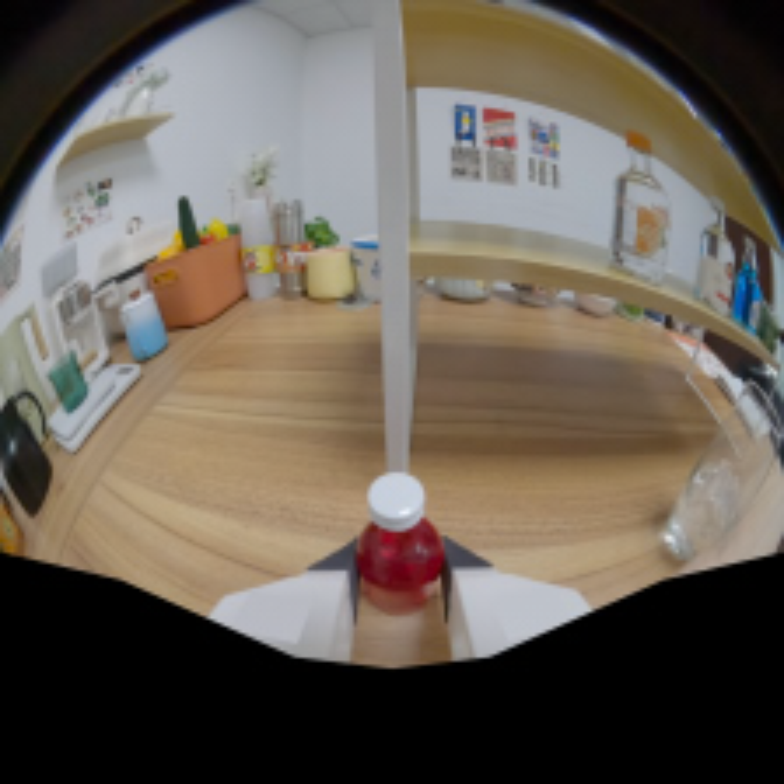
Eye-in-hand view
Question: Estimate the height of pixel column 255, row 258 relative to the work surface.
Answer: 9.4 cm

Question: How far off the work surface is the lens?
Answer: 18.0 cm

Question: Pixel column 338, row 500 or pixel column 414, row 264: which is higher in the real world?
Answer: Pixel column 414, row 264

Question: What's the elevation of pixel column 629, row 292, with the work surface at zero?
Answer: 15.4 cm

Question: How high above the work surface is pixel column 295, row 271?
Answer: 6.1 cm

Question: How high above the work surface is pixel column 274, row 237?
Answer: 13.1 cm

